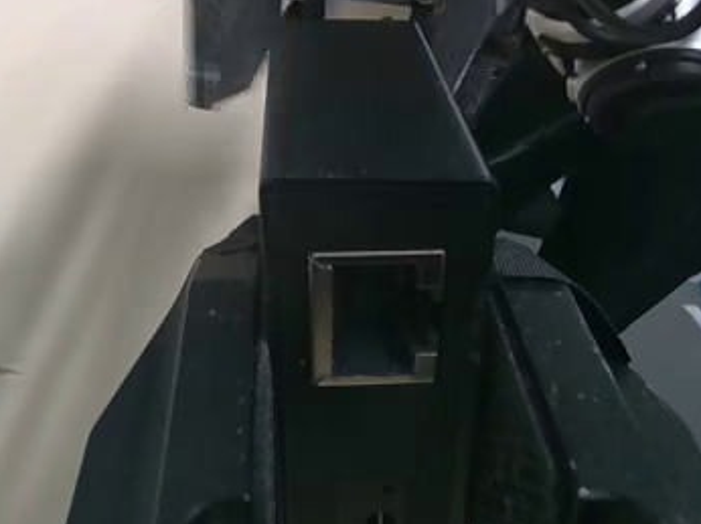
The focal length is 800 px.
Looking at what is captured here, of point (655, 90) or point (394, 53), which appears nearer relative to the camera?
point (394, 53)

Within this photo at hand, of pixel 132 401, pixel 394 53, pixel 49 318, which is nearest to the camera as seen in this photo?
pixel 132 401

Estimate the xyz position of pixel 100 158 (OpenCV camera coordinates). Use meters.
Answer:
(-0.108, -0.045, 0.336)

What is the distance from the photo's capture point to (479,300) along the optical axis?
7.3cm

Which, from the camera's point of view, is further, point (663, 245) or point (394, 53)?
point (663, 245)

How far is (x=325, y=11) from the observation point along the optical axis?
0.18 m

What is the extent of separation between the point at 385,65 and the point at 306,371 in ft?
0.12

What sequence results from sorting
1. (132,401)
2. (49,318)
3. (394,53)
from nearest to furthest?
1. (132,401)
2. (394,53)
3. (49,318)

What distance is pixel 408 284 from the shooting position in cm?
7.3

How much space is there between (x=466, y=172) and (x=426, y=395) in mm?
22

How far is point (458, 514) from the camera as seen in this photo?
8.4 cm

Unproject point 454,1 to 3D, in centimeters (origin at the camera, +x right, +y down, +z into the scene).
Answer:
(1.9, -4.7, 14.0)

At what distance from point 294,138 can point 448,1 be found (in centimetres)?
7.8

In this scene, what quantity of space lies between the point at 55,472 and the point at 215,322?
0.18 metres

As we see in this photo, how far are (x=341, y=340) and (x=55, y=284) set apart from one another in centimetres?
22.7

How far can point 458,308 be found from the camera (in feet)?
0.24

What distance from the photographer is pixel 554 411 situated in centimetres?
6.5

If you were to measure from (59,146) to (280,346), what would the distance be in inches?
11.32

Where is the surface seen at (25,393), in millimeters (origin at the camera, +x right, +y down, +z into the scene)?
(-99, 40, 242)

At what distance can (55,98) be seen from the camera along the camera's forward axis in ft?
1.16

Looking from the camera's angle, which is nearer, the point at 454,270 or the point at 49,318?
the point at 454,270

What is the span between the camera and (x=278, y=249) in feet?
0.23

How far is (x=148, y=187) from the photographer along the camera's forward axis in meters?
0.34
